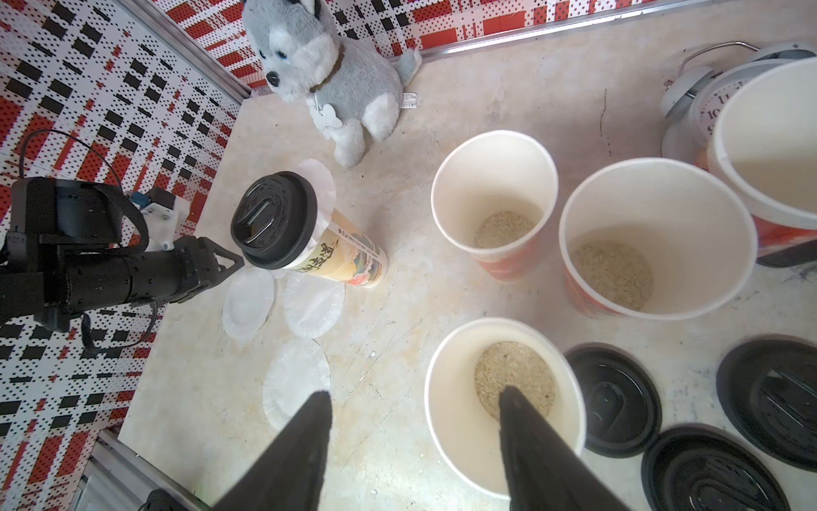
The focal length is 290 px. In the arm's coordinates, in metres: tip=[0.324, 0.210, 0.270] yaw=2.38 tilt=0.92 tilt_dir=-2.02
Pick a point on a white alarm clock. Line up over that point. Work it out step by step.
White alarm clock: pixel (694, 101)
Spot straight below the gripper: (493, 393)
Gap right in the picture ≈ 0.217 m
Gap up in the picture ≈ 0.247 m
Picture right, in the arm's axes = (cos(yaw), sin(yaw)) = (cos(2.38), sin(2.38)) = (-0.724, 0.690)
Picture up, in the arm's axes = (-sin(yaw), cos(yaw)) = (-0.690, -0.724)
Move = gap right × picture right + gap up × picture up = 0.217 × (-0.724, 0.690) + 0.247 × (-0.690, -0.724) = (-0.328, -0.029) m
Goal = tip + move = (0.324, 0.210) + (-0.328, -0.029) = (-0.004, 0.181) m
Distance to move = √((-0.328)² + (-0.029)²) = 0.329 m
Lined up already (within 0.02 m)? 0.329 ≥ 0.02, so no
